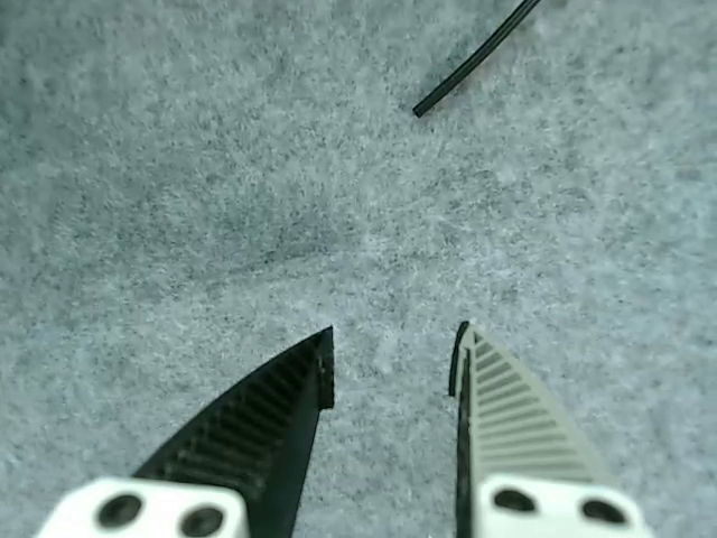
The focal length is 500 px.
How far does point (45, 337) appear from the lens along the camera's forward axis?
18.8cm

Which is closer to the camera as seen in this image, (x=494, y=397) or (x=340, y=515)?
(x=494, y=397)

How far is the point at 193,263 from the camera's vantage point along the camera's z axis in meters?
0.171

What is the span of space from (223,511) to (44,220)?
14.5 cm

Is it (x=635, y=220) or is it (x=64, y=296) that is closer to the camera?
(x=635, y=220)

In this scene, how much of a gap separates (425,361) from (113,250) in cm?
11.2

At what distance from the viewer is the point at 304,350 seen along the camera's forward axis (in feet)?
0.395

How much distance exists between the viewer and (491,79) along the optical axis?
0.141m

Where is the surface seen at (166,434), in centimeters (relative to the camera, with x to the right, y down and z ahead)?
(-7.3, 6.2, 19.2)

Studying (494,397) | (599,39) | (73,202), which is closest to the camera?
(494,397)

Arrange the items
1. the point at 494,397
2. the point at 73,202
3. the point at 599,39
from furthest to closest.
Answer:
the point at 73,202, the point at 599,39, the point at 494,397

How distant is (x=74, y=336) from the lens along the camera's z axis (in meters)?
0.186

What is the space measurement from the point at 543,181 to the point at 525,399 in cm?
7.3

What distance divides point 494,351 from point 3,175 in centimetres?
16.9

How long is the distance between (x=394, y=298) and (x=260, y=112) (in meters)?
0.071

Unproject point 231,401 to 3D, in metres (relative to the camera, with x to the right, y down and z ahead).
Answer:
(-0.025, 0.026, 0.100)

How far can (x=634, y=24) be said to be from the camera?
0.133 metres

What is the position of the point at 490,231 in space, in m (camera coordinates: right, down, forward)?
(0.040, -0.011, 0.153)

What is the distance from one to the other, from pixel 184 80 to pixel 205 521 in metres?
0.127

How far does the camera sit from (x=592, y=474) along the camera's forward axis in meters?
0.080

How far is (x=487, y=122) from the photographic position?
144mm

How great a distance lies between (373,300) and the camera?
0.165 meters

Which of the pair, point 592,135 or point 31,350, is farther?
point 31,350
